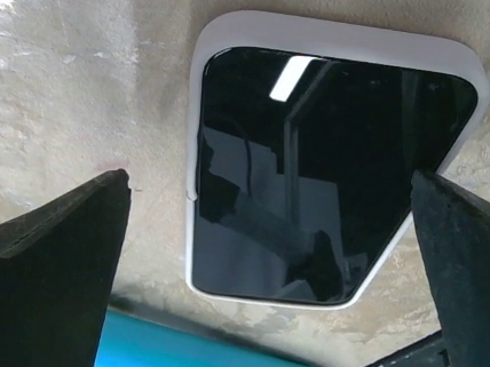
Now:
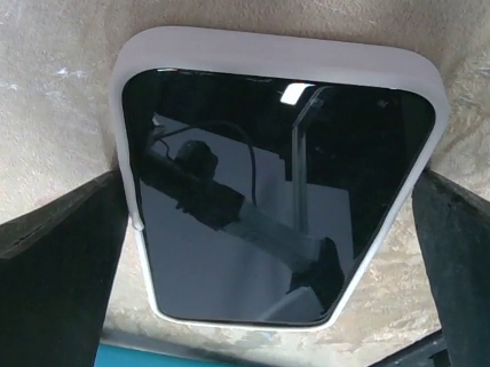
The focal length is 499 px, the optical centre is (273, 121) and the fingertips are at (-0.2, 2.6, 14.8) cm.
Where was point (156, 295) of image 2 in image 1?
[192, 267]
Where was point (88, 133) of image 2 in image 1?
[157, 102]
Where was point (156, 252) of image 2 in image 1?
[197, 225]
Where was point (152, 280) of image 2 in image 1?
[192, 252]
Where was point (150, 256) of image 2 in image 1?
[195, 228]
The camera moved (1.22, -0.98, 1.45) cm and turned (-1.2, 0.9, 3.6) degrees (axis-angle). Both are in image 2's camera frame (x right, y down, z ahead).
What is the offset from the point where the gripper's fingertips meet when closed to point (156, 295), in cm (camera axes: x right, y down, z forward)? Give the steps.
Match in image 1: (192, 267)
Lens distortion: small
Corrected for the turn = (192, 267) rotated by (1.2, -0.9, -3.6) degrees = (193, 261)
Disparity in x = 193 - 156 = 37 px
Pixels from centre = 193 - 273 = -80 px
Depth = (focal length × move right - pixels from centre × move ahead) / disparity = (499 × 1.22 - (-80) × 1.45) / 37 = (608.78 - (-116)) / 37 = 724.78 / 37 = 19.6 cm
Right of the camera = (x - centre x) × depth / focal length = (156 - 273) × 19.6 / 499 = -4.6 cm
Down from the camera = (y - centre y) × depth / focal length = (295 - 121) × 19.6 / 499 = 6.8 cm
Offset = (right, down, depth) - fingertips = (-4.6, 6.8, 19.6) - (-0.2, 2.6, 14.8) = (-4.4, 4.2, 4.8) cm
Between the fingers? no
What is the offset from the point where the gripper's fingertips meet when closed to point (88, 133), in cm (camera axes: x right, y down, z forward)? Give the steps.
Match in image 1: (157, 102)
Lens distortion: small
Corrected for the turn = (157, 102) rotated by (1.2, -0.9, -3.6) degrees = (147, 99)
Disparity in x = 147 - 88 = 59 px
Pixels from centre = 147 - 273 = -126 px
Depth = (focal length × move right - pixels from centre × move ahead) / disparity = (499 × 1.22 - (-126) × 1.45) / 59 = (608.78 - (-182.7)) / 59 = 791.48 / 59 = 13.4 cm
Right of the camera = (x - centre x) × depth / focal length = (88 - 273) × 13.4 / 499 = -5.0 cm
Down from the camera = (y - centre y) × depth / focal length = (133 - 121) × 13.4 / 499 = 0.3 cm
Offset = (right, down, depth) - fingertips = (-5.0, 0.3, 13.4) - (-0.2, 2.6, 14.8) = (-4.8, -2.3, -1.4) cm
Between the fingers? no
